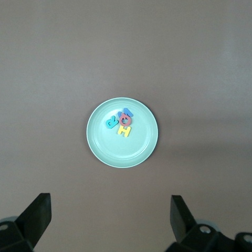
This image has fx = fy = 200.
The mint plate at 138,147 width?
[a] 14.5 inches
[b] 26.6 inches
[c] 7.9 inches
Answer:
c
